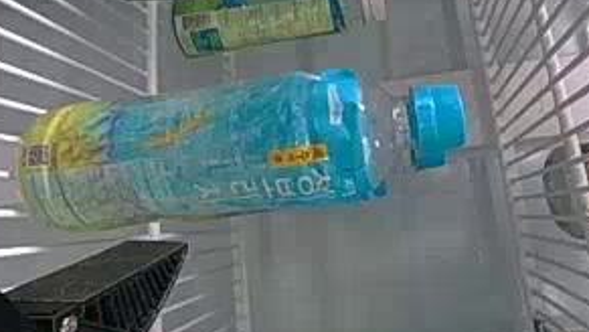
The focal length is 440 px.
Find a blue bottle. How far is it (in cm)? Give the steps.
Position in the image: (298, 140)
Endpoints: (18, 169), (465, 124)
Size in pixels = sqrt((465 - 18)^2 + (169 - 124)^2) = 449 px
True size: about 20.3 cm
Depth = focal length * true size / size in pixels = 440 * 20.3 / 449 = 19.9 cm
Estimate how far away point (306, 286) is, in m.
0.46
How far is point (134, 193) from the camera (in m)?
0.20
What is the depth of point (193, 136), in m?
0.19
